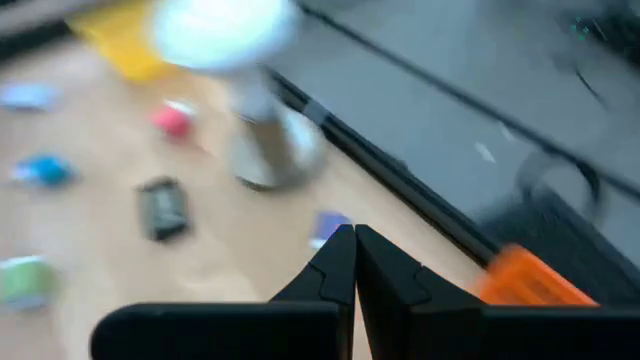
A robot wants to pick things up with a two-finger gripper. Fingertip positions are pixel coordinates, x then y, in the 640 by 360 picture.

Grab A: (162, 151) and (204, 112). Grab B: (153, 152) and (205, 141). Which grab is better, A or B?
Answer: A

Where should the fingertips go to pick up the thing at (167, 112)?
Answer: [[155, 138], [203, 116]]

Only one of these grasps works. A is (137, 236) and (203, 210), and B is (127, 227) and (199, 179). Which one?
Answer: A

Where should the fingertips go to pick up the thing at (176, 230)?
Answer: [[138, 223], [197, 198]]

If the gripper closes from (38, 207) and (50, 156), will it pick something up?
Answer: Yes

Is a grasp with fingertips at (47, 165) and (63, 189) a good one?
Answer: Yes

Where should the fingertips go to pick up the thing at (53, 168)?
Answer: [[46, 201], [66, 153]]

